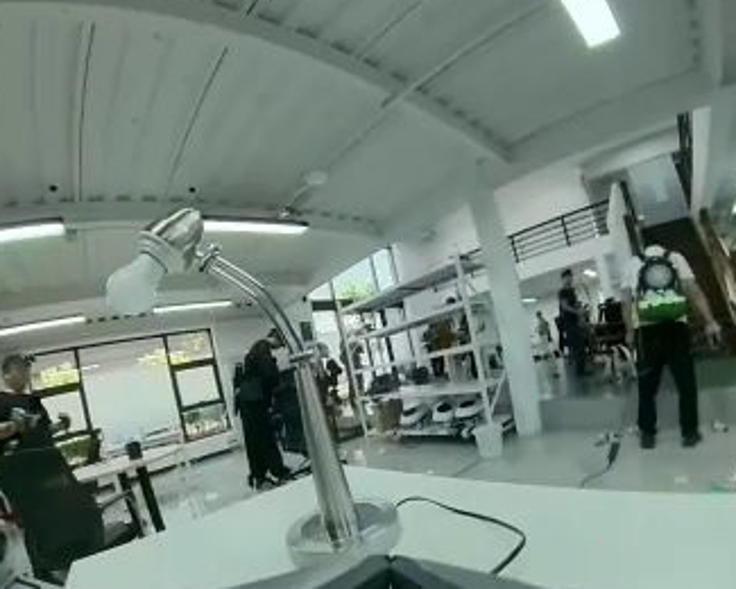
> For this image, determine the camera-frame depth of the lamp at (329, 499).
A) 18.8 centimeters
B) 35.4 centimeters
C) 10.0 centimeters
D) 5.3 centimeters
B)
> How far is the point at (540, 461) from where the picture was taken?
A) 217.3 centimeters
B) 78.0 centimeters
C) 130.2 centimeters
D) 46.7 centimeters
A)
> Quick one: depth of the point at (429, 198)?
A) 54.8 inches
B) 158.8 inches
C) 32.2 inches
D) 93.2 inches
B)
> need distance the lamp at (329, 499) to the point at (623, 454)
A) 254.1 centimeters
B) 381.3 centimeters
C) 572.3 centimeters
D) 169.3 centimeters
A)
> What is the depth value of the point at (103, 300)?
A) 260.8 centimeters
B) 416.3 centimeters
B)
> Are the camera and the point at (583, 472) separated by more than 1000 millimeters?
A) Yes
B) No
A)
